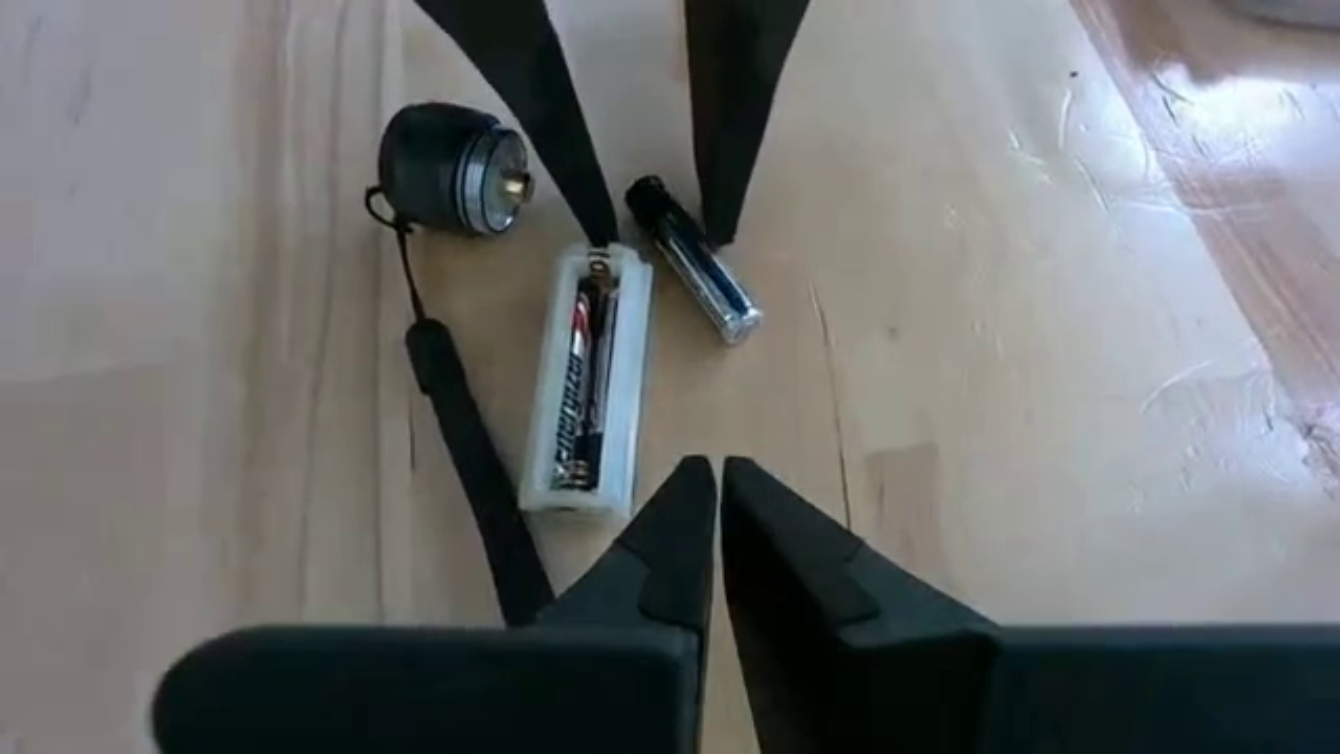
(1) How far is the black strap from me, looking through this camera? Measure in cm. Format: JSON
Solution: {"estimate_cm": 13.8}
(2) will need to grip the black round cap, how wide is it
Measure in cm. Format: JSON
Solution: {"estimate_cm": 3.2}
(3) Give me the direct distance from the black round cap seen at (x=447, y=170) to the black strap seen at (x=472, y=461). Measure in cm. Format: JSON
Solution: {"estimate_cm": 6.1}
